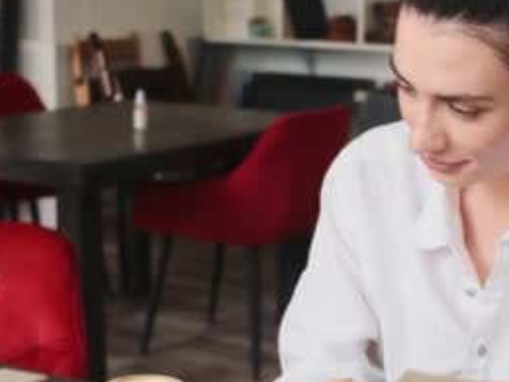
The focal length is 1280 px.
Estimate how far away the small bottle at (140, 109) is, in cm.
422.3
